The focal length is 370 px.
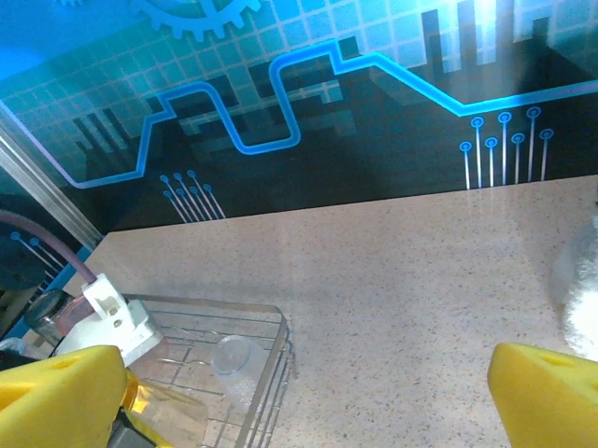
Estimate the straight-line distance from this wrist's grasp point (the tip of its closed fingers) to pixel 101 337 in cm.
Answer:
23.3

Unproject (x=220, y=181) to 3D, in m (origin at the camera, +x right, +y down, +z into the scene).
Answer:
(-0.165, -0.095, 0.753)

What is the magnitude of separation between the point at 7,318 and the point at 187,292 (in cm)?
47.3

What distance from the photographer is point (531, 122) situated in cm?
52.7

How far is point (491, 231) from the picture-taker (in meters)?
0.547

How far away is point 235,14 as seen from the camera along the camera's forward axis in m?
0.522

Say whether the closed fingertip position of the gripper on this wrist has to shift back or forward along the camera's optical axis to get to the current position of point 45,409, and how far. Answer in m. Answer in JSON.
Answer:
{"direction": "back", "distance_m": 0.026}

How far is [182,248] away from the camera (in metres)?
0.790

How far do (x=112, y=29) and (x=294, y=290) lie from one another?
0.512 metres

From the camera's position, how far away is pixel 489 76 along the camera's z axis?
1.638 ft

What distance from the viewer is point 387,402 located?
41.9 cm

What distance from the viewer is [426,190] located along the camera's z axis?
0.649 metres

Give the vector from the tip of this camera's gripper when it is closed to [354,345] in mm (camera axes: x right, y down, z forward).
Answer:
(71, 122, 392)

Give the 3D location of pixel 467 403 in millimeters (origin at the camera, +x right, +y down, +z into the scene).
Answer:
(180, 190, 390)

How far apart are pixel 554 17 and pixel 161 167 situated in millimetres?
694

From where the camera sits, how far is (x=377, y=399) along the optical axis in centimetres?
42.5

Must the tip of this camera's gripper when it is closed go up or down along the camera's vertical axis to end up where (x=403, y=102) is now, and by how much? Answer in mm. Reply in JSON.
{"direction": "up", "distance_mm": 225}

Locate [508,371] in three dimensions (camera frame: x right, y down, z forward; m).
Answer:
(0.049, 0.034, 0.085)

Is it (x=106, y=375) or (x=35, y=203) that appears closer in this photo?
(x=106, y=375)

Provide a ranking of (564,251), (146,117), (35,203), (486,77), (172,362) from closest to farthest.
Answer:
1. (564,251)
2. (486,77)
3. (172,362)
4. (146,117)
5. (35,203)

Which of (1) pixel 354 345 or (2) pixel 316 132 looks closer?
(1) pixel 354 345

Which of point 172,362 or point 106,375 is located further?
point 172,362

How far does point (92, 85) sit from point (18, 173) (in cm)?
34.3

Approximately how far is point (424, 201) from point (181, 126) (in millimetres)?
464

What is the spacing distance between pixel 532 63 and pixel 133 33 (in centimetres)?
58.8

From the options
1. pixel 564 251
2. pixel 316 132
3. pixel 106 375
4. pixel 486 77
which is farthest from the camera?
pixel 316 132

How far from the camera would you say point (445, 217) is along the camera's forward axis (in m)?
0.600
